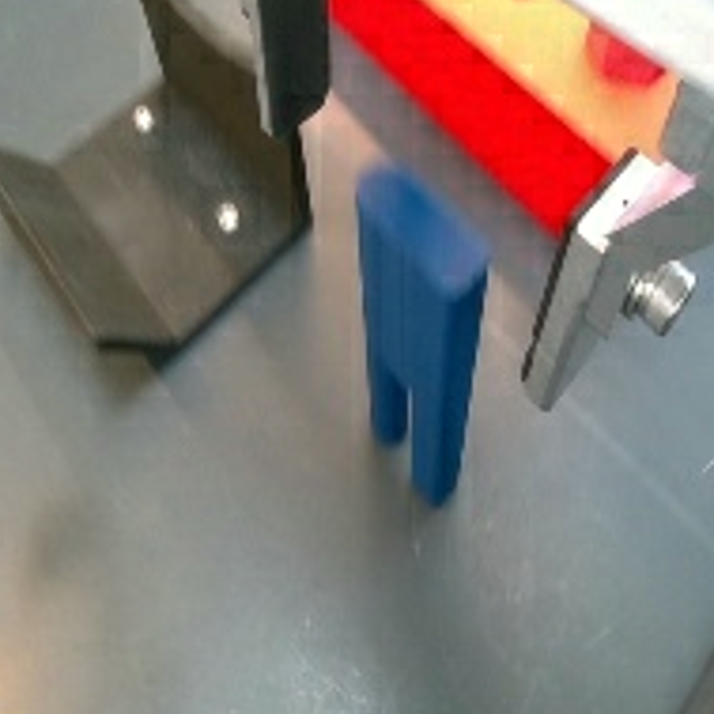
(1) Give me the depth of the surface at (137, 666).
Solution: 20.8 centimetres.
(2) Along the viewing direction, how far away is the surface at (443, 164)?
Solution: 29.7 centimetres.
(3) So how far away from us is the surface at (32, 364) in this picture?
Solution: 26.2 centimetres.
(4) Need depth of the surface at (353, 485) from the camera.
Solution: 23.0 centimetres.
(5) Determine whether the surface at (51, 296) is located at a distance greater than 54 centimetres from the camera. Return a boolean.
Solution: False
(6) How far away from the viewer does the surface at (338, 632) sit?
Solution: 20.8 centimetres.
